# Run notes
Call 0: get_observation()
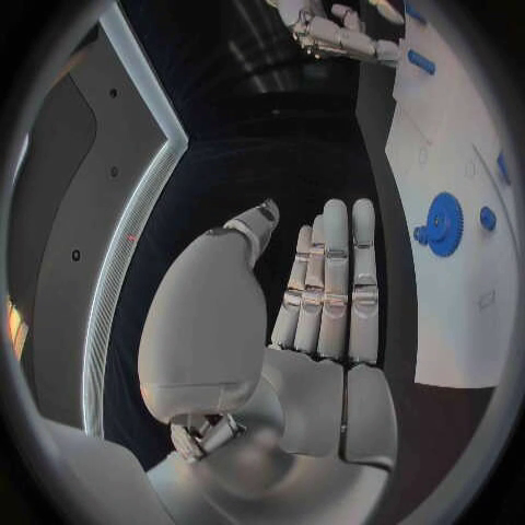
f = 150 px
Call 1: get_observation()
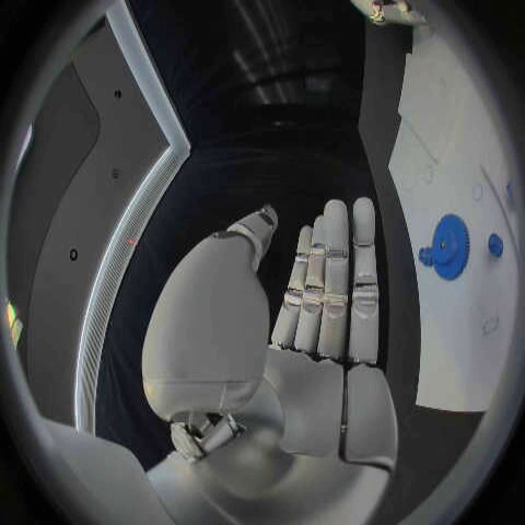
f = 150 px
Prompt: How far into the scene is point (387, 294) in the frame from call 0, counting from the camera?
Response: 25.9 centimeters

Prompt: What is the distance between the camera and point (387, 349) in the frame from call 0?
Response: 21.8 centimeters

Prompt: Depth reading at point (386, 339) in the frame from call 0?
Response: 22.9 centimeters

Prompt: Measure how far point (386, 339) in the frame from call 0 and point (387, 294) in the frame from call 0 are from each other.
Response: 7.9 centimeters

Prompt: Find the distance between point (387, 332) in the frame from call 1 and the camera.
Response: 23.7 centimeters

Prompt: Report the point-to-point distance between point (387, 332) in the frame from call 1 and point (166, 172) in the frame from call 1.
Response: 178.2 centimeters

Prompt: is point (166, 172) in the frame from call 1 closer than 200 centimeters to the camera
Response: yes

